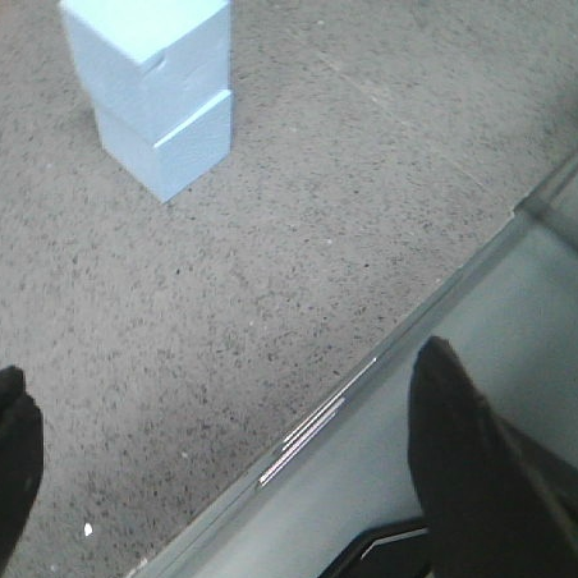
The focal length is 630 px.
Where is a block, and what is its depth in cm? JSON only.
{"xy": [151, 58], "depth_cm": 29.4}
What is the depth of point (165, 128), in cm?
34.0
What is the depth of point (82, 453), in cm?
32.5
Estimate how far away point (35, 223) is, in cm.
38.4
